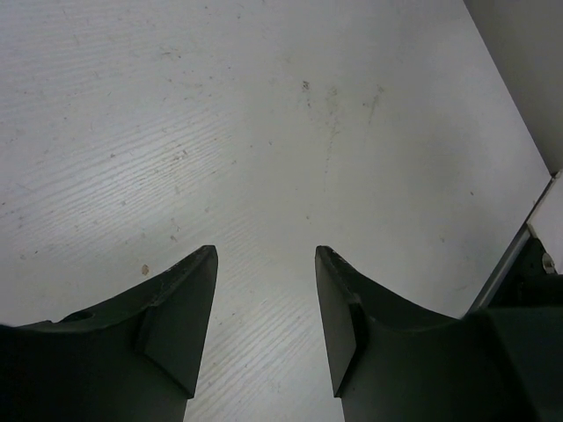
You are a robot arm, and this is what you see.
Question: Please tell me the depth of pixel [69, 262] as seen from the camera. Reply in plain English.
Answer: The picture puts pixel [69, 262] at a depth of 18 centimeters.

Question: Give the depth of pixel [352, 66] relative to the camera. Reply in plain English.
Answer: The range from the camera to pixel [352, 66] is 33 centimeters.

Question: Of pixel [413, 27] and pixel [535, 93], which one is farther from the camera? Reply in plain English.
Answer: Measured from the camera, the farther of pixel [535, 93] and pixel [413, 27] is pixel [535, 93].

